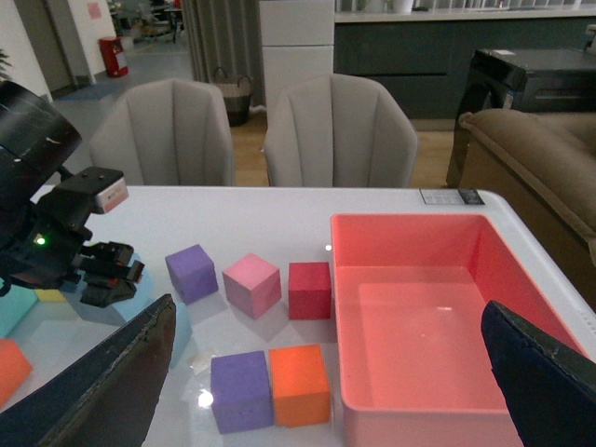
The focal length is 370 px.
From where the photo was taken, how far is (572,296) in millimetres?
582

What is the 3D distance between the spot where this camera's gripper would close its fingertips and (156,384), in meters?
0.046

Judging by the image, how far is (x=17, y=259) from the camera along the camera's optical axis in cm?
28.2

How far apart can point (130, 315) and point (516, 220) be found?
0.750 metres

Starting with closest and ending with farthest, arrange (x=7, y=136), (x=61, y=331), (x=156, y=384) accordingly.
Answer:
(x=156, y=384) → (x=7, y=136) → (x=61, y=331)

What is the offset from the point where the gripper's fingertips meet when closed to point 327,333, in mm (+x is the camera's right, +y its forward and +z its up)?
(34, 432, -130)

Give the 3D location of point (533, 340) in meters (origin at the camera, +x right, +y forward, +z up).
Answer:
(0.052, 0.081, -0.025)

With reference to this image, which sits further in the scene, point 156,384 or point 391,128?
point 391,128

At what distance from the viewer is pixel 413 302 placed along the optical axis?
574 mm

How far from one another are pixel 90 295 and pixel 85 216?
0.268 feet

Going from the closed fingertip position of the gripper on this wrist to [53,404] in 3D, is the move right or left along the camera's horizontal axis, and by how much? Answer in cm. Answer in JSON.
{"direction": "left", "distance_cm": 5.0}

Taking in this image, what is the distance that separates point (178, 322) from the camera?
1.603 feet

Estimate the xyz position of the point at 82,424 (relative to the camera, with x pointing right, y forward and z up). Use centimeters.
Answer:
(-3.7, 6.3, -3.4)

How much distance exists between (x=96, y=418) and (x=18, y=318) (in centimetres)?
62.3

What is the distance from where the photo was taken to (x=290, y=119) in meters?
1.026

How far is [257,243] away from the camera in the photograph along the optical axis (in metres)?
0.720

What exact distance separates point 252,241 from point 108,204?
39.9cm

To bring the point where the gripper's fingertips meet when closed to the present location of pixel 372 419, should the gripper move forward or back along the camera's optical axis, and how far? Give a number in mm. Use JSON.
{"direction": "forward", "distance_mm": 236}

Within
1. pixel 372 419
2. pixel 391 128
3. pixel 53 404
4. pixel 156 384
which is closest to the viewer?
pixel 53 404

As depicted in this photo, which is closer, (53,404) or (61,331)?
(53,404)

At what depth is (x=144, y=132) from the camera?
112.6 centimetres

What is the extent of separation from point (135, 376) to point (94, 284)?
318 millimetres

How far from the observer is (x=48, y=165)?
0.267 meters

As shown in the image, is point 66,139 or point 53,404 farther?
point 66,139

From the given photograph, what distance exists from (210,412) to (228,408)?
67 millimetres

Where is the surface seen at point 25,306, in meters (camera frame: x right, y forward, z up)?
(-0.418, 0.563, -0.121)

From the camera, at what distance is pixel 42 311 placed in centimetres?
57.5
